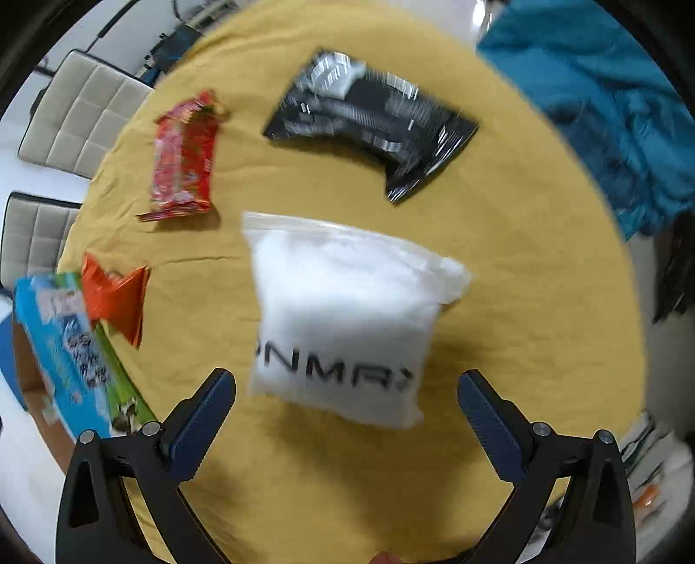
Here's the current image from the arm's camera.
Input: From the red packet at [185, 159], how far is point [312, 483]?
(1) 303 mm
(2) 624 mm
Output: 1
Input: closer to camera: the yellow cloth at [521, 347] or the orange packet at [115, 295]?
(1) the orange packet
(2) the yellow cloth
Output: 2
Input: The black packet at [369, 122]: more than 200 mm from the lens or not?
(1) Yes
(2) No
Output: 2
Input: Compare the red packet at [185, 159] with the white bag at [343, 313]: which one is closer to the camera?
(1) the white bag
(2) the red packet
Output: 1
Input: Nearer to camera: point [312, 483], or point [525, 263]?
(1) point [312, 483]
(2) point [525, 263]
Output: 2
Input: depth of point [168, 389]
(1) 129 mm
(2) 216 mm
Output: 2
Input: Do you think point [479, 467] or point [189, 435] is closer to the camera?
(1) point [479, 467]
(2) point [189, 435]
Output: 2
Input: At what distance from the camera does point [448, 471] appear?
(1) 280 mm
(2) 669 mm
(3) 181 mm
(4) 433 mm
Output: 3
